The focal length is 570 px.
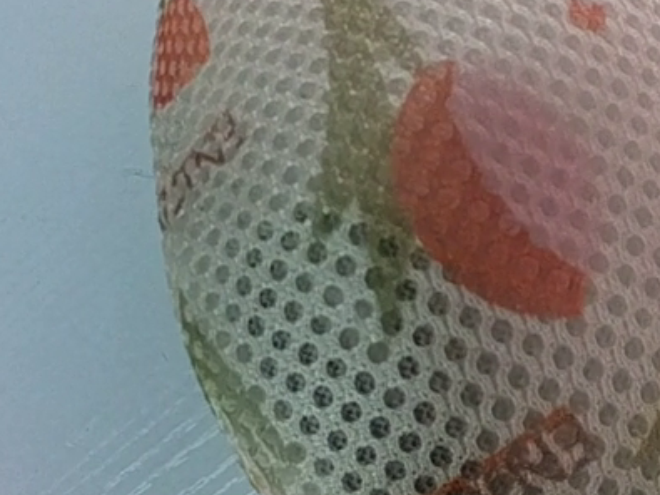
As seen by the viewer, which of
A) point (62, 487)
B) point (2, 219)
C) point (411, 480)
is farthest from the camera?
point (2, 219)

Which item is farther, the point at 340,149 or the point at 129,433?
the point at 129,433

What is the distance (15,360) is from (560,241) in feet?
0.42

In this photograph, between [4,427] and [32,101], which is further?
[32,101]

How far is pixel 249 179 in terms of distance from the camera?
6.7 centimetres

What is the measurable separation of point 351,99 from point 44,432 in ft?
0.35

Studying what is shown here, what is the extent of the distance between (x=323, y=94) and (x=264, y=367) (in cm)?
3.2

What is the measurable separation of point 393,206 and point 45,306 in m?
0.11

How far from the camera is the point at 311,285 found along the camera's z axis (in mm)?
62

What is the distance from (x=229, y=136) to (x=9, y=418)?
0.10 m

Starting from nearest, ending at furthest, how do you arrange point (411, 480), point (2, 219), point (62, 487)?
point (411, 480) → point (62, 487) → point (2, 219)

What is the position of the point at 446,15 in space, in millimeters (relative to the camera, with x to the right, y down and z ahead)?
(14, -28, 65)

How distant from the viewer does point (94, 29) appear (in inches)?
6.68

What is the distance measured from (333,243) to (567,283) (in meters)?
0.03

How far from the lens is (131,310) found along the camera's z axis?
0.416 ft

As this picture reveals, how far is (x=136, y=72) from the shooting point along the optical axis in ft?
0.52

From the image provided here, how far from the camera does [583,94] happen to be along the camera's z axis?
59 mm

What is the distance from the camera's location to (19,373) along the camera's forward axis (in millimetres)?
125

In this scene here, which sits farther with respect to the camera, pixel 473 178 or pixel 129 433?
pixel 129 433

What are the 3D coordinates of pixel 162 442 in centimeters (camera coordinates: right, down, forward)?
(-3.5, 4.1, 11.3)

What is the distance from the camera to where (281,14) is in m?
0.07

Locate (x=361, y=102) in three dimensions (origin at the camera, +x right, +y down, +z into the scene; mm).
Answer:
(4, -16, 64)

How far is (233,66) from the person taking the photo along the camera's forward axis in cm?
7.1
